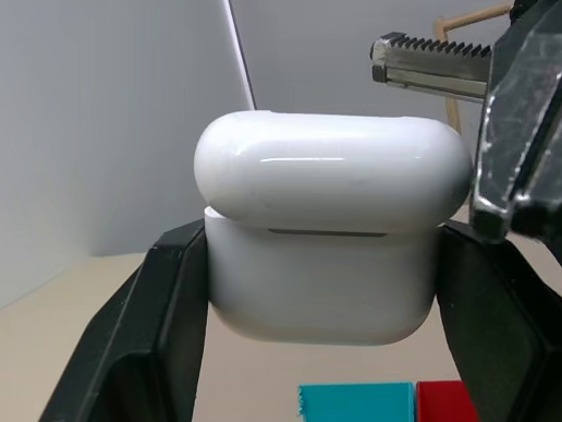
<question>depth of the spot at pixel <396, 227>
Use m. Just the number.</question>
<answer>0.073</answer>
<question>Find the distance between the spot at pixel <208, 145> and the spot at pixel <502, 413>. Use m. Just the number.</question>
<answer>0.065</answer>
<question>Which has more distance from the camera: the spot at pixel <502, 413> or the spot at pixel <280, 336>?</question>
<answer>spot at pixel <280, 336></answer>
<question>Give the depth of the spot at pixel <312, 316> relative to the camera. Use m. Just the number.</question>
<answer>0.088</answer>
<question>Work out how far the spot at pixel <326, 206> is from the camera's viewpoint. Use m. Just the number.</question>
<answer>0.072</answer>
